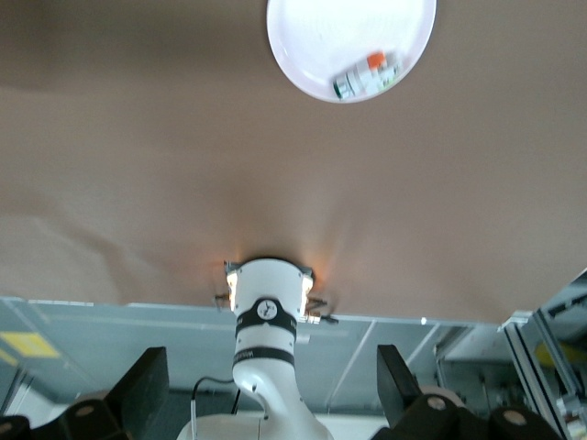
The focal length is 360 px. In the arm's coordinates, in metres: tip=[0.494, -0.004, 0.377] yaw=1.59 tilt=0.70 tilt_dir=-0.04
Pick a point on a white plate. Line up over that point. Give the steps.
White plate: pixel (318, 37)
Spot straight below the gripper: (297, 44)
Gap right in the image ≈ 0.026 m
Gap up in the image ≈ 0.007 m
Image right, in the arm's axes = (cos(yaw), sin(yaw)) = (cos(1.59), sin(1.59)) = (-0.019, 1.000)
Image up, in the arm's axes = (-sin(yaw), cos(yaw)) = (-1.000, -0.019)
Move = gap right · image right + gap up · image up = 0.026 · (-0.019, 1.000) + 0.007 · (-1.000, -0.019) = (-0.007, 0.026) m
Goal = tip + move = (0.494, -0.004) + (-0.007, 0.026) = (0.487, 0.022) m
Length of the move = √((-0.007)² + 0.026²) = 0.027 m
Lined up before the move (within 0.02 m)? 0.027 ≥ 0.02, so no
